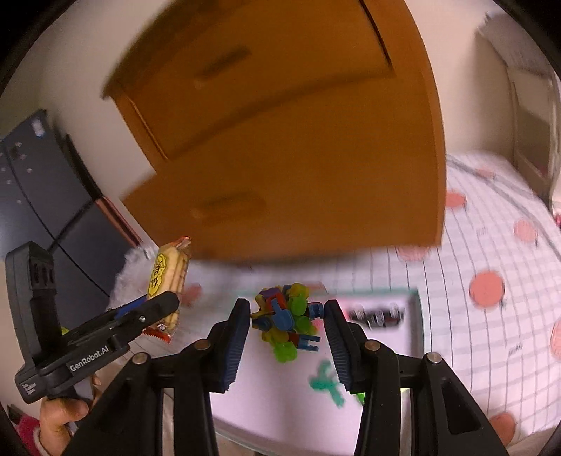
<question>What is the distance between the spot at (196,332) and the spot at (234,332), measured point to point in m?</question>
<answer>0.370 meters</answer>
<question>Using depth, how far is the spot at (208,239) from the spot at (220,257) in m?</question>
<answer>0.035 meters</answer>
<question>Range to the spot at (208,239) in m?</question>
<answer>0.263 meters</answer>
<question>How far is the spot at (292,141) from where the picture was taken in m?</question>
<answer>0.139 meters</answer>
<question>Of the spot at (370,134) and the spot at (220,257), which sits deeper in the scene?</question>
<answer>The spot at (220,257)</answer>
<question>Looking at this photo, would you say the spot at (407,263) is nearer to the camera than the spot at (234,332)? Reply YES or NO.</question>
<answer>NO</answer>
<question>Can you measure the spot at (370,134) to the spot at (292,141) in m?</question>
<answer>0.054 meters</answer>
